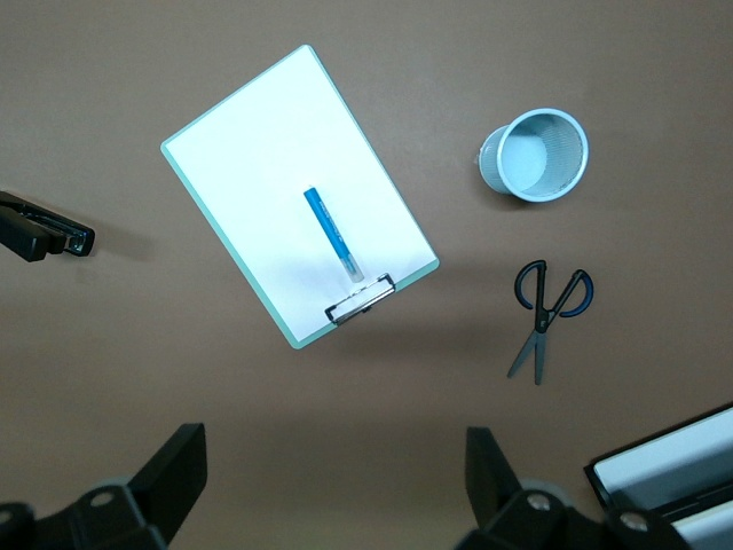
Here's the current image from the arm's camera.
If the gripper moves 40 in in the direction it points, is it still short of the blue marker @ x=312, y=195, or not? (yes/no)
no
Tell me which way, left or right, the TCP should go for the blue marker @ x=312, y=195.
left
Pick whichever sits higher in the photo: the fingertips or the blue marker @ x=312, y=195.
the blue marker @ x=312, y=195
